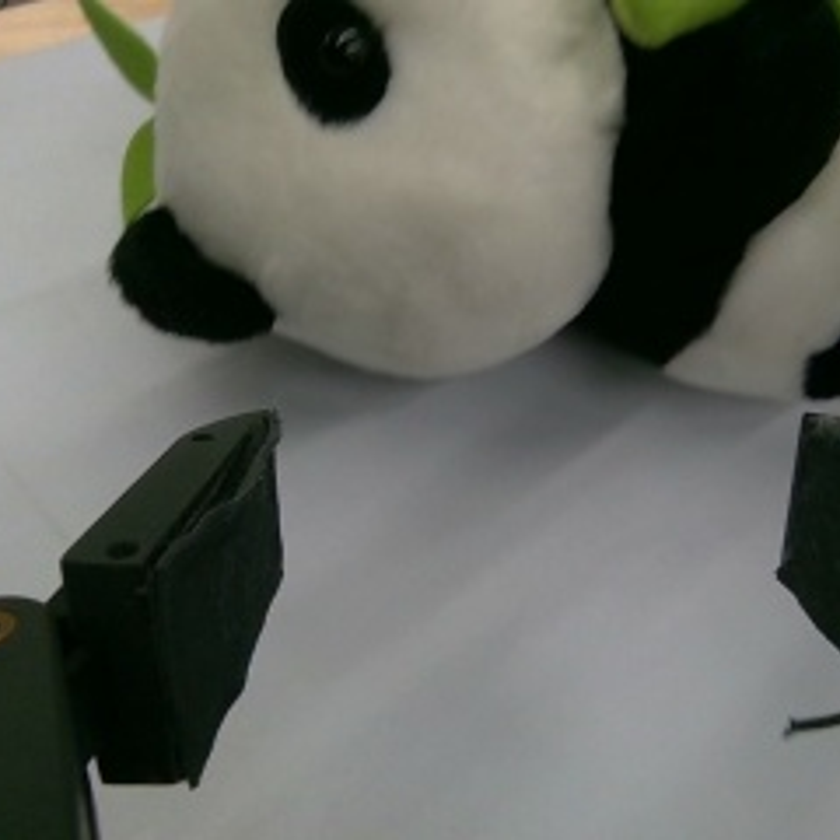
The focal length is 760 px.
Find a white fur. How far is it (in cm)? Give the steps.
Position in the image: (411, 225)
Edge pixels: (162, 189), (607, 189)
Span in pixels = 607 - 162 = 445 px
Real span ≈ 9.7 cm
Depth = focal length × real span / span in pixels = 760 × 9.7 / 445 = 16.6 cm
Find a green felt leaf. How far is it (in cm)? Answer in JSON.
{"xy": [131, 54], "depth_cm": 19.4}
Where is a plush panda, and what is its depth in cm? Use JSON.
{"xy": [460, 176], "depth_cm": 15.0}
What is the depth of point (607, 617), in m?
0.190
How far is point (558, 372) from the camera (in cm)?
22.9
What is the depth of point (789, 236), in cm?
17.5
